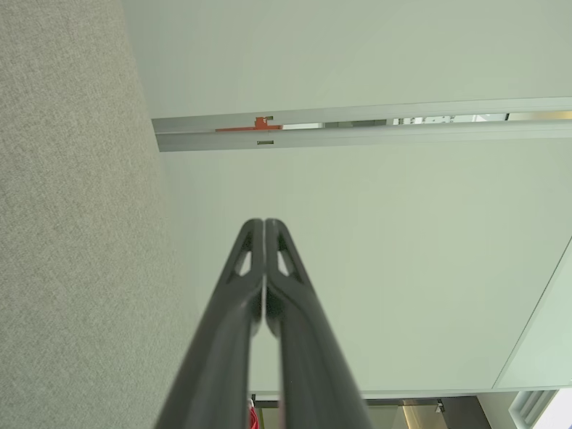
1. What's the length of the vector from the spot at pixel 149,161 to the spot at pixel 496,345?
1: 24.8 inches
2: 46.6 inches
2: 46.6 inches
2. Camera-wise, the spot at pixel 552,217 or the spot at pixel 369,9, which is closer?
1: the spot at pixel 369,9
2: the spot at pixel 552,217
1: the spot at pixel 369,9
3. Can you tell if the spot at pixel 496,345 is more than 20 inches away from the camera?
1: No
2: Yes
2: Yes
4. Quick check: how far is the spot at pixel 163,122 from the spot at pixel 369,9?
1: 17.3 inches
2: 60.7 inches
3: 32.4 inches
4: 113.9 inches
1: 17.3 inches
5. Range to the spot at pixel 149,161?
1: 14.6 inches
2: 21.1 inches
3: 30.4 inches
1: 14.6 inches
